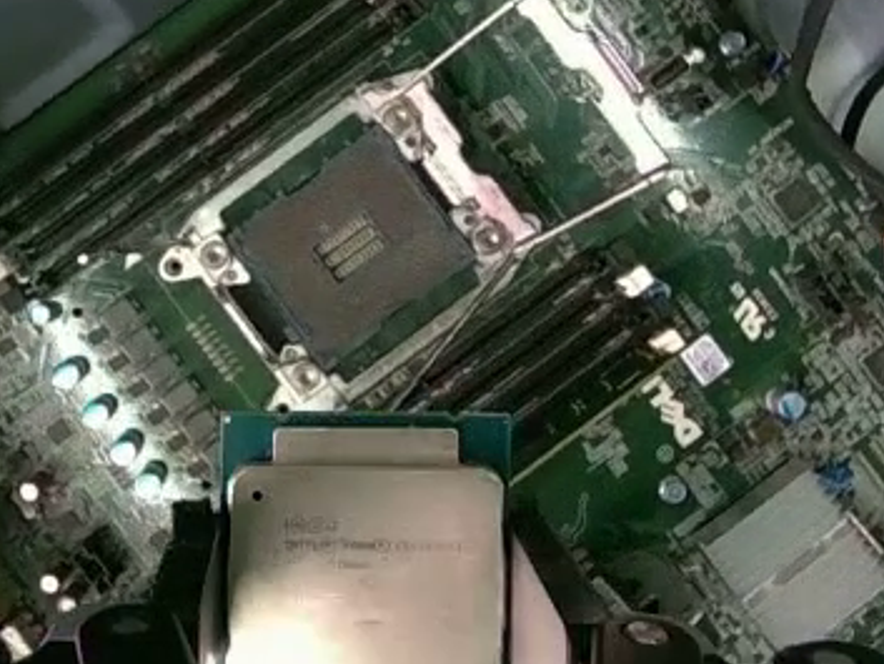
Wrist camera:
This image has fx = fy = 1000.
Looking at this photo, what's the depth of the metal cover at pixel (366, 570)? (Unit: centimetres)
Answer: 14.7 cm.
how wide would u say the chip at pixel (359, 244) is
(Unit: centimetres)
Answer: 6.6 cm.
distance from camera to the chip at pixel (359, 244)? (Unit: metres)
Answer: 0.304 m.
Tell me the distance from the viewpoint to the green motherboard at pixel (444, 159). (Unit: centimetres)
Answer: 29.8 cm.
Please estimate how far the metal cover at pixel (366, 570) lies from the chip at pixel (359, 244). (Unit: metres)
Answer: 0.162 m.
